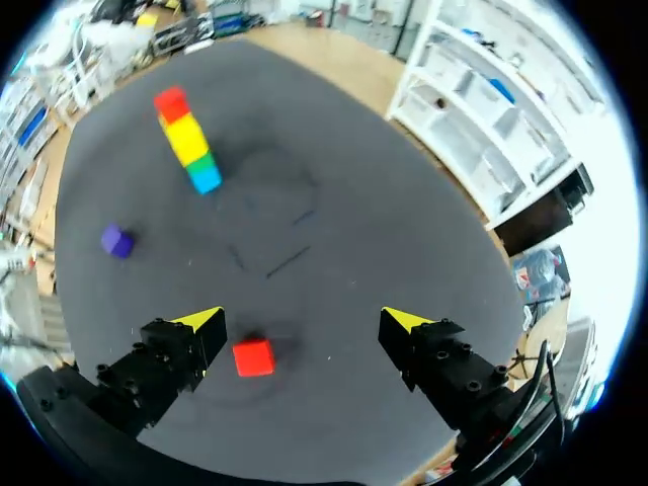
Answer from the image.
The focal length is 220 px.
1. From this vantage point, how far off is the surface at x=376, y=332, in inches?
8.1 in
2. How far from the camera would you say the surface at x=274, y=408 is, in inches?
6.5 in
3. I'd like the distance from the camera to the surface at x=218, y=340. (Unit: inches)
3.7 in
